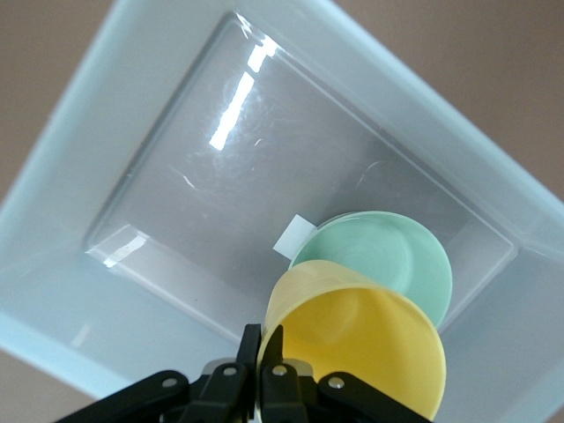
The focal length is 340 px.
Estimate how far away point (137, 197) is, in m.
0.273
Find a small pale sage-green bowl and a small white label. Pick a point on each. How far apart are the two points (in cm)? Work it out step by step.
Small pale sage-green bowl: pixel (389, 260), depth ≈ 28.4 cm
Small white label: pixel (294, 237), depth ≈ 28.1 cm
Difference across the image ≈ 8.1 cm
Depth difference = 28.4 - 28.1 = 0.3 cm
Straight-line distance = √(difference across the image² + depth difference²) = √(8.1² + 0.3²) = 8.1 cm
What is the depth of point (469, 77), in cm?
25.5
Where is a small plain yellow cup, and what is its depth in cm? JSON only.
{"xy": [361, 344], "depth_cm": 20.1}
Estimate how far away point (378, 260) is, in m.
0.285
